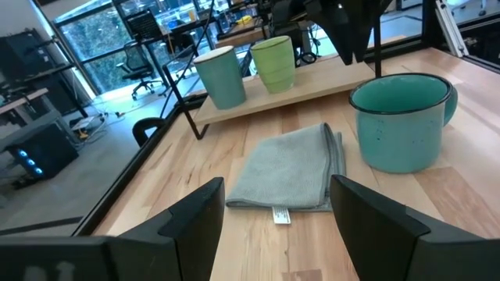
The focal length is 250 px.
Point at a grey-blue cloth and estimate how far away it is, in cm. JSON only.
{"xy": [294, 161], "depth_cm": 38.9}
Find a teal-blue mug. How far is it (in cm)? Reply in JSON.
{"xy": [403, 102], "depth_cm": 34.8}
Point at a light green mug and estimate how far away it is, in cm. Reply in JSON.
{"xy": [273, 51], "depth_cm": 51.0}
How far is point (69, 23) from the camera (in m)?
4.315
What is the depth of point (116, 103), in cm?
484.9
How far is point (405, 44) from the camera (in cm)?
66.9
